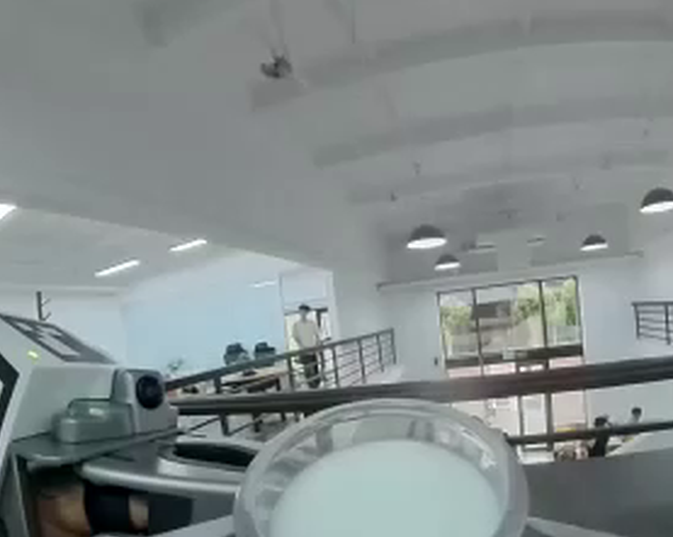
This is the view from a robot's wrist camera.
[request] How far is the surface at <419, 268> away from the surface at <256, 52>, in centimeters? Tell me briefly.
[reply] Taking depth into account, the surface at <419, 268> and the surface at <256, 52> are 575.2cm apart.
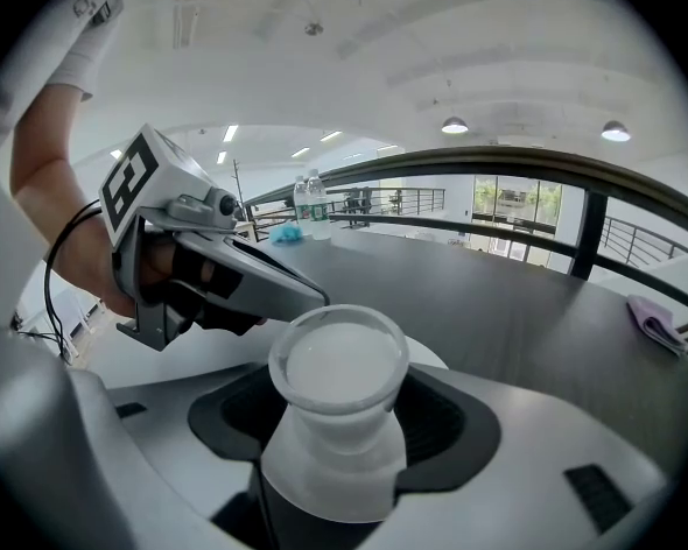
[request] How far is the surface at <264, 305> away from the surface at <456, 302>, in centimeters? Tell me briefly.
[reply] Taking depth into account, the surface at <264, 305> and the surface at <456, 302> are 24.5cm apart.
